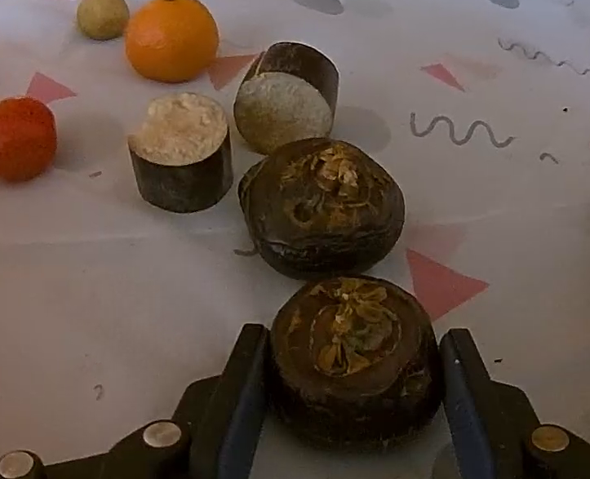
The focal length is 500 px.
Tell which is farther away: the small tan fruit at (103, 15) or the spot at (150, 347). -> small tan fruit at (103, 15)
Work out whether the spot at (107, 98) or the red tomato at (15, 139) is the more distant one. -> spot at (107, 98)
What's the camera's distance to the dark brown round fruit at (354, 367)? Measure in cm. Number only. -> 10.4
Range to the spot at (269, 427)? Measure in cm. Number only. -> 11.3
How much distance separates the camera from the spot at (255, 168)? Measure in cm. Number only. -> 14.8
Distance of the spot at (62, 208) from the lens? Measure in cm. Number only. -> 14.9
What depth would a depth sensor at the camera report for the spot at (228, 414)? Measure in cm. Number only. -> 8.7
Compute the depth of the spot at (462, 88) in camera coordinates. Measure in cm. Number only. -> 22.1
